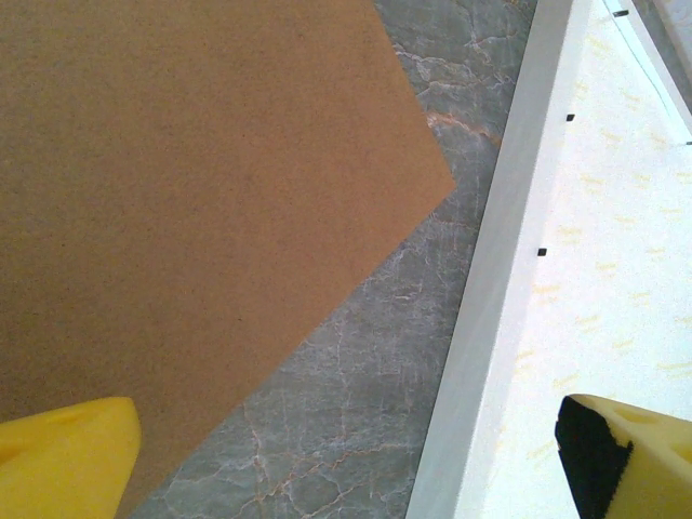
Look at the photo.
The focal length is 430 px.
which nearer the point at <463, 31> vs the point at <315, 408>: the point at <315, 408>
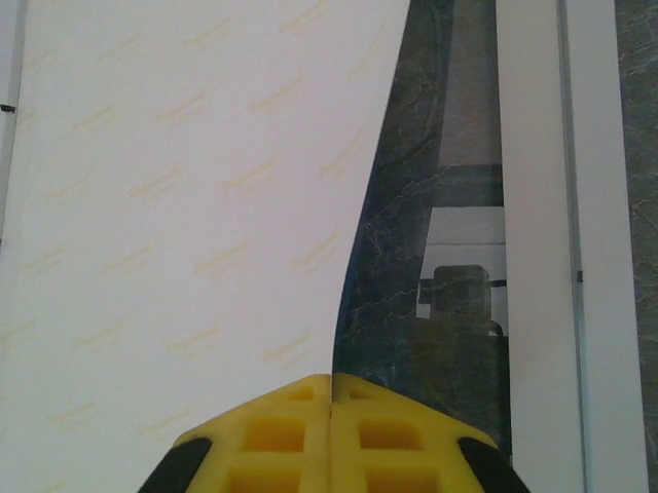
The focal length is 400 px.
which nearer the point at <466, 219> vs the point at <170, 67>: the point at <466, 219>
